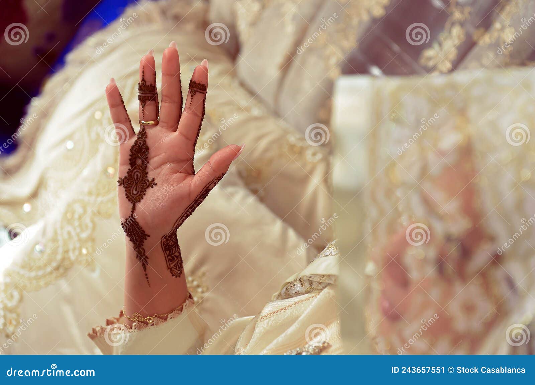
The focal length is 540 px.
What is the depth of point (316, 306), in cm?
43.6
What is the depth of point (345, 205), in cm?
33.0
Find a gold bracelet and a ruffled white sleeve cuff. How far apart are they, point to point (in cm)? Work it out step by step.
Gold bracelet: pixel (151, 318), depth ≈ 49.7 cm
Ruffled white sleeve cuff: pixel (153, 334), depth ≈ 49.5 cm
Gap in the image plane ≈ 1.4 cm
Depth gap = 49.7 − 49.5 = 0.2 cm
Distance = √(gap in the image plane² + depth gap²) = √(1.4² + 0.2²) = 1.4 cm
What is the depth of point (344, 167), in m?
0.330
